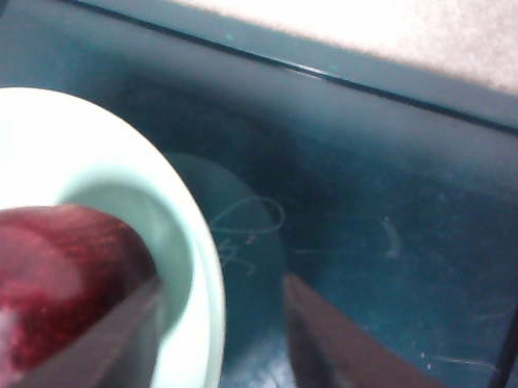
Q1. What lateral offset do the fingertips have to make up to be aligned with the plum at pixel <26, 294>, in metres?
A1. Approximately 0.048 m left.

